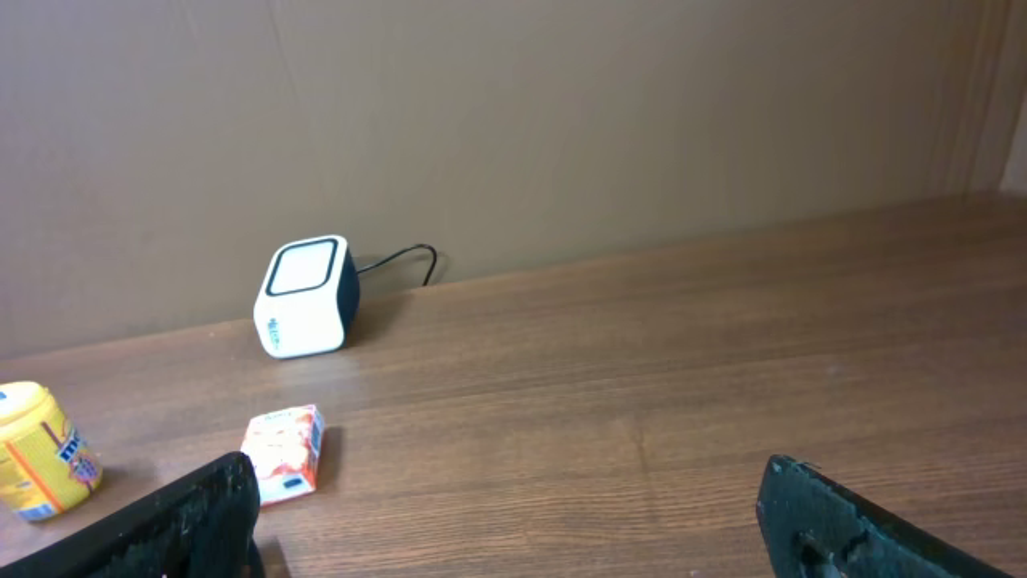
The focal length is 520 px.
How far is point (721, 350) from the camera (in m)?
0.420
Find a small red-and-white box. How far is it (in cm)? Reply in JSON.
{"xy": [283, 432], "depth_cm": 37.9}
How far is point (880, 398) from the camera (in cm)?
34.2
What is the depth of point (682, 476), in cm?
31.7
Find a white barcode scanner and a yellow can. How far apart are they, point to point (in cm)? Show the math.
White barcode scanner: pixel (305, 307), depth ~ 52.0 cm
Yellow can: pixel (52, 472), depth ~ 37.8 cm
Offset in the image plane ~ 17.6 cm
Depth offset = 52.0 - 37.8 = 14.2 cm
Straight-line distance = sqrt(offset in the image plane**2 + depth offset**2) = sqrt(17.6**2 + 14.2**2) = 22.6 cm
